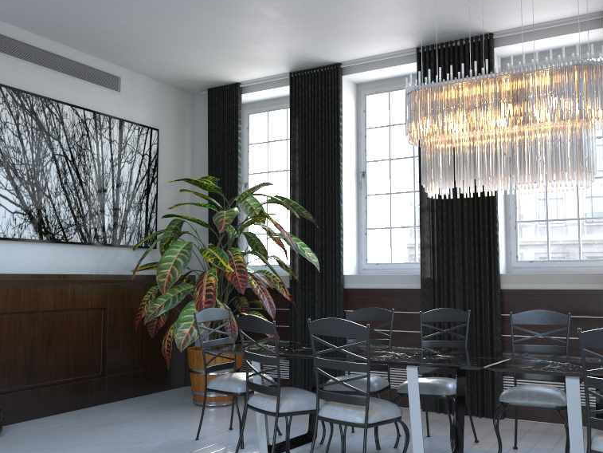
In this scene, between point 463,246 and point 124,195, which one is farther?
point 124,195

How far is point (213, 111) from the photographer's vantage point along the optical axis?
7.86 metres

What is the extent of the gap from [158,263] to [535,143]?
3566 millimetres

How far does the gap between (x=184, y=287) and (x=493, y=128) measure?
11.4 ft

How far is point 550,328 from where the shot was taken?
18.9 ft

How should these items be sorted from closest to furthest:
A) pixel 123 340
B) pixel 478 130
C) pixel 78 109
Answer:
1. pixel 478 130
2. pixel 78 109
3. pixel 123 340

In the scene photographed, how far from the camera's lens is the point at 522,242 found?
6.29 metres

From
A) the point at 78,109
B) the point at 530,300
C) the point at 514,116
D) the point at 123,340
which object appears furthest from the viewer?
the point at 123,340

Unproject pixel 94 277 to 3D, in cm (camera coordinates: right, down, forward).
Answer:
(-192, 47, 662)

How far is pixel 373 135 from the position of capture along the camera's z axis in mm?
7222

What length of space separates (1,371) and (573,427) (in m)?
4.42

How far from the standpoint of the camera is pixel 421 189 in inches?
252

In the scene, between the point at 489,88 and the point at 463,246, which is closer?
the point at 489,88

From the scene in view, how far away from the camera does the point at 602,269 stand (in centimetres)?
588

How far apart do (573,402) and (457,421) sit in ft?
3.75

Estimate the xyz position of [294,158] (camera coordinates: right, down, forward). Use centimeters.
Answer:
(-7, -70, 721)

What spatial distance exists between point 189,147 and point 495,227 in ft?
12.2

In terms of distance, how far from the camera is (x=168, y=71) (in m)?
7.29

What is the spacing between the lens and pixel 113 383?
686 cm

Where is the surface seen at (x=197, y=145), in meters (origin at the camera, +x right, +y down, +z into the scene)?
(-1.18, -0.93, 8.10)

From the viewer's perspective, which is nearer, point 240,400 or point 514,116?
point 514,116

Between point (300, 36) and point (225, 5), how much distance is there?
0.91m

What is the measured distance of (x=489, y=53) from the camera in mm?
6154
